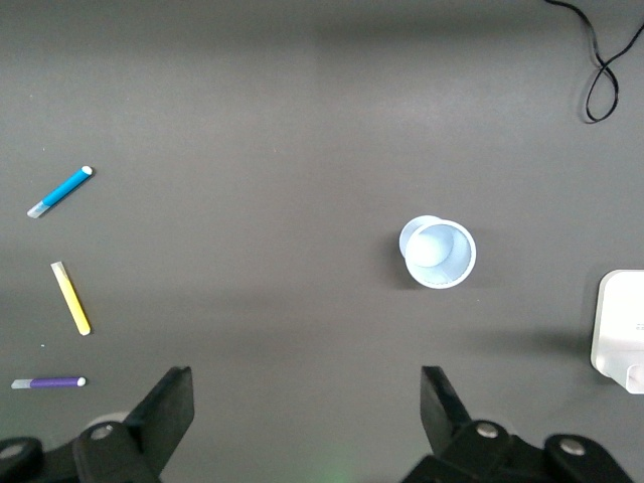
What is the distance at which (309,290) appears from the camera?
24.71 inches

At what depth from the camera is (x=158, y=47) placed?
1.891 feet

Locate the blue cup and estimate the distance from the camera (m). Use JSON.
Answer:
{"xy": [438, 252], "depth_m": 0.592}

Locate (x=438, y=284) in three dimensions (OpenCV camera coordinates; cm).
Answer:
(15.0, 5.4, 51.3)

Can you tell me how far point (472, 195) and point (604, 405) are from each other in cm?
40.9

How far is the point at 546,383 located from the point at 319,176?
0.495 m

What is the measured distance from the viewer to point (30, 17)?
58.2 centimetres

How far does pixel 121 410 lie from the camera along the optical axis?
698 mm

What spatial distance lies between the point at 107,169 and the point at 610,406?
895mm

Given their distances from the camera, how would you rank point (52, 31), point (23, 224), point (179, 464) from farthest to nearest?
point (179, 464) > point (23, 224) > point (52, 31)

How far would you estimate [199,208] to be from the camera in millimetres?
617

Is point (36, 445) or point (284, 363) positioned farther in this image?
point (284, 363)

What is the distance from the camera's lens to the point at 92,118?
604mm

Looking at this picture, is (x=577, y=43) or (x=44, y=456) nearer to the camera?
(x=44, y=456)

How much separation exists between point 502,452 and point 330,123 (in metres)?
0.534

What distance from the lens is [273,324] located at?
0.643 meters

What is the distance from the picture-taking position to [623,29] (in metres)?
0.524

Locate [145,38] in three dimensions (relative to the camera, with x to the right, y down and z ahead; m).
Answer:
(-0.267, -0.305, 0.575)
